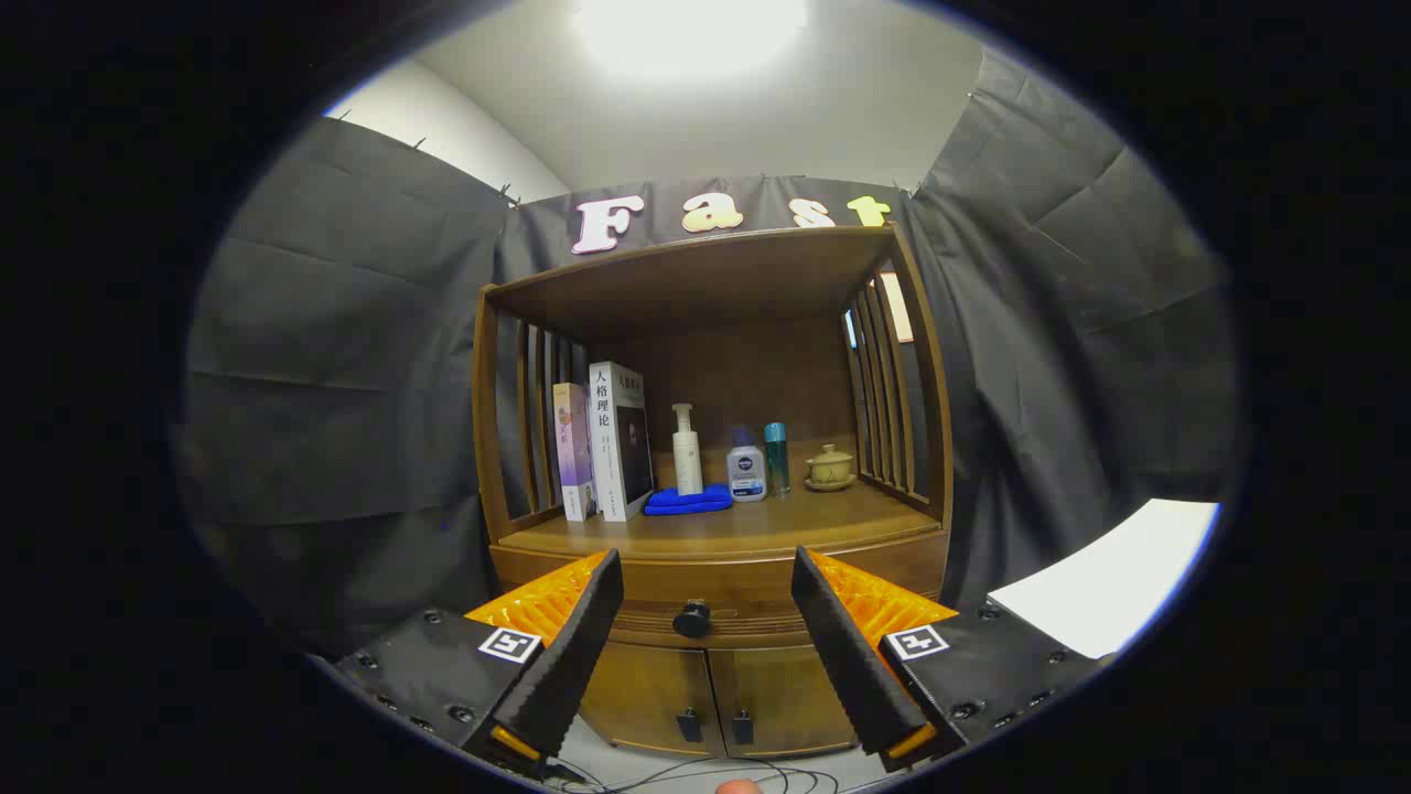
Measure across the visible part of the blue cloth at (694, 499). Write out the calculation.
True size ~ 13.4 cm
Endpoints: (646, 504), (730, 496)
Size in the image = sqrt((730 - 646)**2 + (504 - 496)**2) = 84 px
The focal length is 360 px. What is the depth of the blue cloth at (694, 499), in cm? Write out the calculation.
Distance from the camera = focal length * true size / size in the image = 360 * 13.4 / 84 = 57.4 cm
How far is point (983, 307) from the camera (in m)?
0.988
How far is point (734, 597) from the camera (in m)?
0.336
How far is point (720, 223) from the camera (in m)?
1.308
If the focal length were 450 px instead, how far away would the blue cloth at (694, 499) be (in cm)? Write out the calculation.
Distance from the camera = focal length * true size / size in the image = 450 * 13.4 / 84 = 71.8 cm
